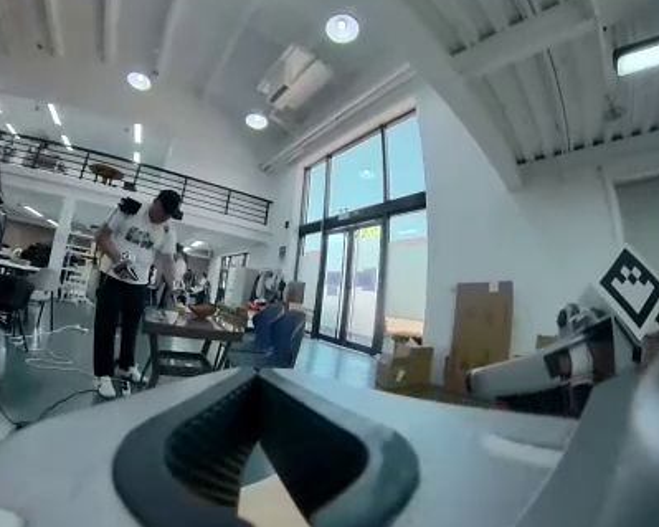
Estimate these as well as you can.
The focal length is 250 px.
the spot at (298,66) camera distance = 4.01 m
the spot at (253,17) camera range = 3.42 m
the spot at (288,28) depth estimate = 3.73 m
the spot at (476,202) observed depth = 3.18 m
